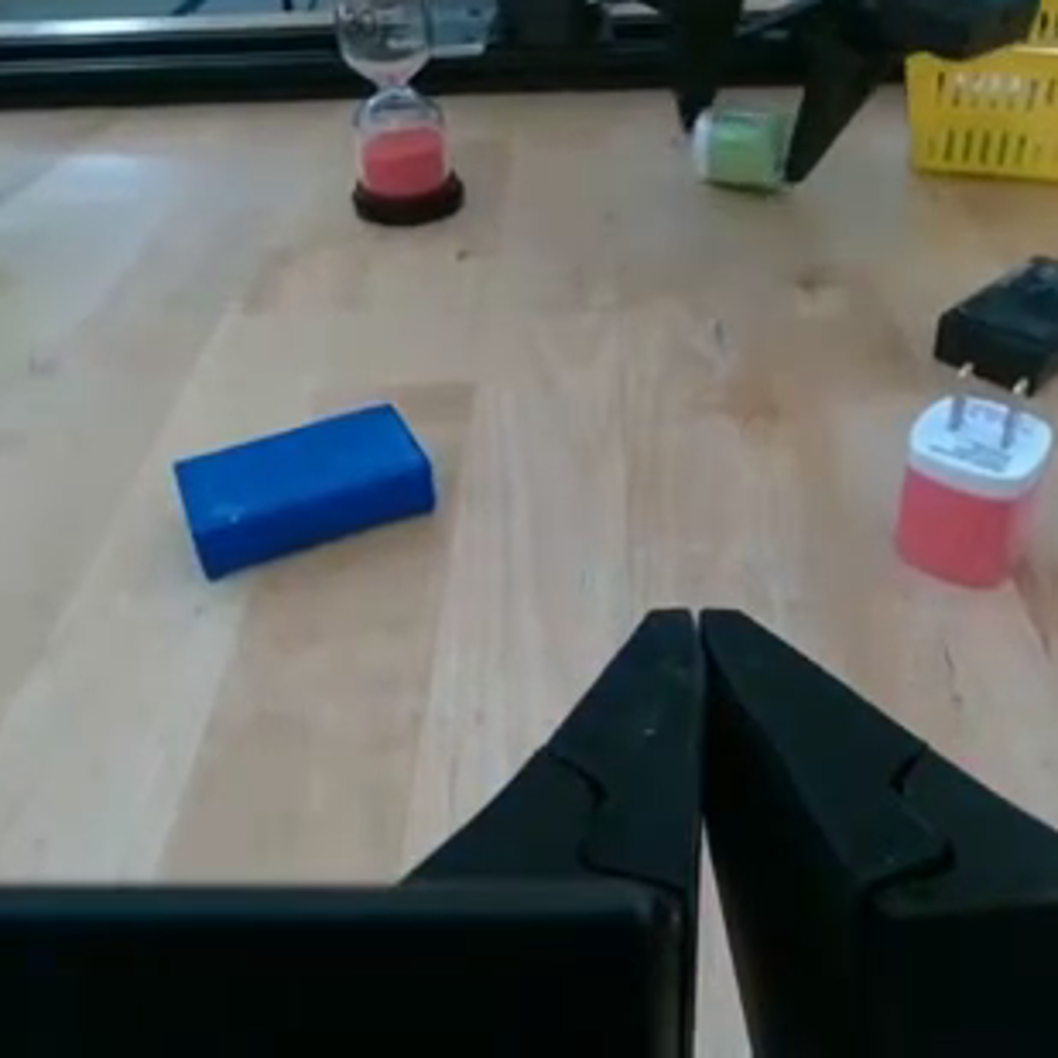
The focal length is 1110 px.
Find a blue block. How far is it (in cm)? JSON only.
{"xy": [326, 477], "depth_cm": 28.6}
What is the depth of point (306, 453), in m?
0.29
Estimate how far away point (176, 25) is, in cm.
65.3
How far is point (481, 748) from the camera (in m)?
0.23
